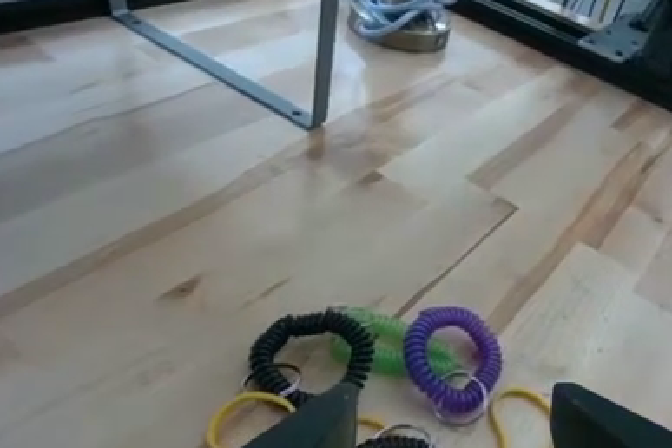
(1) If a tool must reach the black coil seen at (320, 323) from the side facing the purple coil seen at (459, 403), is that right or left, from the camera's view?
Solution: right
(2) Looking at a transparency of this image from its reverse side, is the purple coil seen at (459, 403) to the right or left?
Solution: left
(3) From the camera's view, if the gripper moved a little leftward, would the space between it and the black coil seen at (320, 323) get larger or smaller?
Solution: smaller
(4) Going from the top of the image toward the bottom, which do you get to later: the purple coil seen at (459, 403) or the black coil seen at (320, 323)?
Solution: the purple coil
